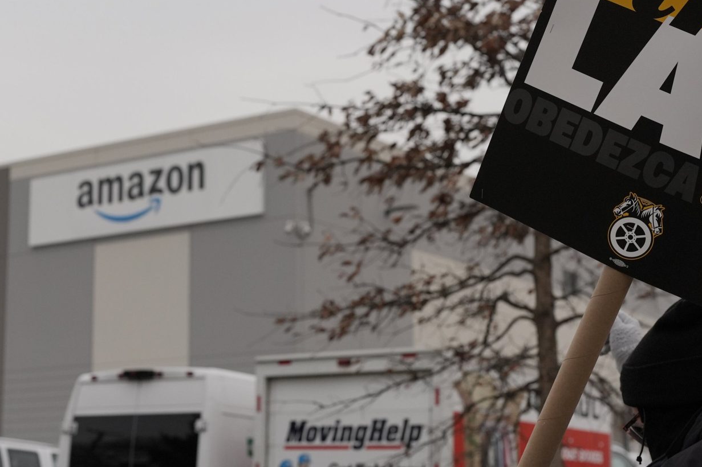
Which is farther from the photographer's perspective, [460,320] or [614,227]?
[460,320]

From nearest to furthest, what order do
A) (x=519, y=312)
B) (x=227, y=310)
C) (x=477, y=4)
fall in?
1. (x=477, y=4)
2. (x=519, y=312)
3. (x=227, y=310)

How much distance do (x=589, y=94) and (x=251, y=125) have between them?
1188 inches

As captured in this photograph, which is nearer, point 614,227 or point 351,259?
point 614,227

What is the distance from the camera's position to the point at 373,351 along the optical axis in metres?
12.7

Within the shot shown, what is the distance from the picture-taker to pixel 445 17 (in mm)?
8333

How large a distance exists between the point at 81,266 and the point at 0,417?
514 centimetres

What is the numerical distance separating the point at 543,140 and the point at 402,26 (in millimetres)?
5539

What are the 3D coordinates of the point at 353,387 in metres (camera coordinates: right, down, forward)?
(0.02, 1.59, 13.79)

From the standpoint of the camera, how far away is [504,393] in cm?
855

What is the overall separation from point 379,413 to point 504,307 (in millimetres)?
3867

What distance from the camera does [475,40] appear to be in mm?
8242

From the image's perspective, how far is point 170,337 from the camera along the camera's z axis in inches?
1313

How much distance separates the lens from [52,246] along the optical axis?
3619 cm

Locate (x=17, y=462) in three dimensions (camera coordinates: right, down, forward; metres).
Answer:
(-4.82, 3.32, 19.02)

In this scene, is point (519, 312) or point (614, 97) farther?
point (519, 312)

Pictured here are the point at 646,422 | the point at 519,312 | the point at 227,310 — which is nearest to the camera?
the point at 646,422

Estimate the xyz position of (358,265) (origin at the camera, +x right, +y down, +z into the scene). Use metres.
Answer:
(0.05, 0.21, 8.75)

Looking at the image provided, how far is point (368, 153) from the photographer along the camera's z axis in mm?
8374

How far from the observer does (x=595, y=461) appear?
585 inches

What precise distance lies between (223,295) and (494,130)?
29609mm

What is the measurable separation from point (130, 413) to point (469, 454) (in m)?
6.09

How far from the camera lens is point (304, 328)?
75.5ft
